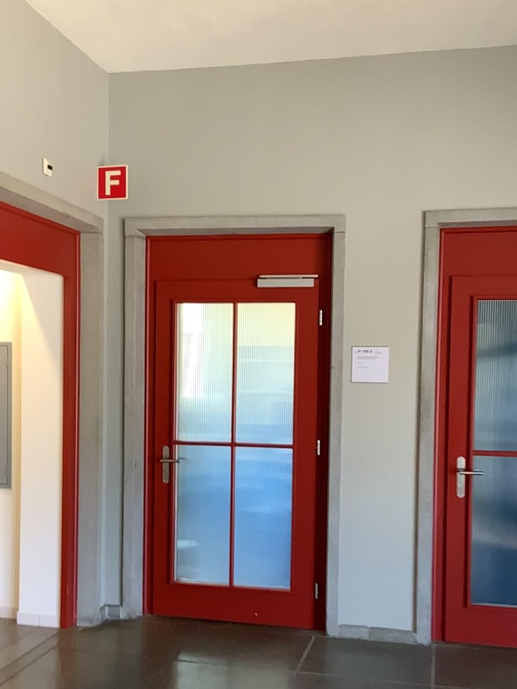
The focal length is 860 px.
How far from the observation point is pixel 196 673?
4.27m

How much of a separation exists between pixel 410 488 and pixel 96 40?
307 centimetres

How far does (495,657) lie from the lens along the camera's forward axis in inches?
182

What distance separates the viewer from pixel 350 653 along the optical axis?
463 cm

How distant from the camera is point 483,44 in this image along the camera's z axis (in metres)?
4.81

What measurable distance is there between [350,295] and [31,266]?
1.81 metres

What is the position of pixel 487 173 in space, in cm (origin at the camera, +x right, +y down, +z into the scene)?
(130, -97, 493)

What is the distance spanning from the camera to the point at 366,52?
500 cm

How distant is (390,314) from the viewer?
16.4ft

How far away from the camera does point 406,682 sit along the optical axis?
421 cm

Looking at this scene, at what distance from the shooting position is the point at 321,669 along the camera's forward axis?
437cm

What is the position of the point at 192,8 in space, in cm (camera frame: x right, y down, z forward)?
(-32, -165, 430)

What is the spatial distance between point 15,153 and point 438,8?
2174mm

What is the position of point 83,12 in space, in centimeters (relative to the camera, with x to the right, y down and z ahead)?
(-88, -166, 439)

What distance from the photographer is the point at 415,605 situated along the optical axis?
16.0 ft
